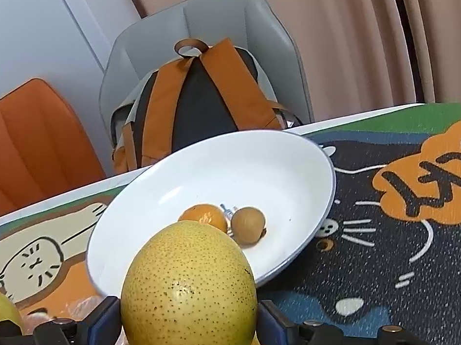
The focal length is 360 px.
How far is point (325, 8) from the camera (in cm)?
113.6
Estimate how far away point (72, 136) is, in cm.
97.7
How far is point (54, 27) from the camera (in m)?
0.904
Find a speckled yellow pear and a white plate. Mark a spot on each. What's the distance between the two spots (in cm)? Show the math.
Speckled yellow pear: at (189, 286), depth ≈ 12.0 cm
White plate: at (281, 174), depth ≈ 30.0 cm
Gap in the image plane ≈ 9.8 cm
Depth gap = 30.0 − 12.0 = 18.0 cm
Straight-line distance = √(gap in the image plane² + depth gap²) = √(9.8² + 18.0²) = 20.5 cm
